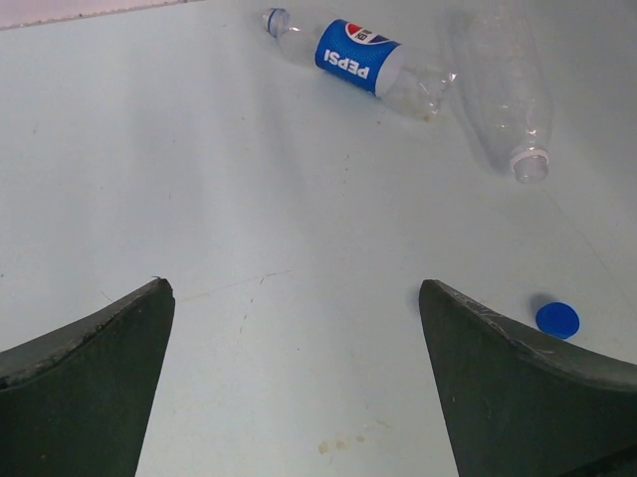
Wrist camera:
In which direction, rightward or leftward from the camera, would a sideways sweep of the blue cap at x=558, y=323 bring it into contact with the bottle at x=403, y=75? -> Leftward.
If the box drawn around the blue cap at x=558, y=323 is expanded until it covers the bottle at x=403, y=75 too, which vertical edge of the box stays where it was, the right or left one? -> Right.
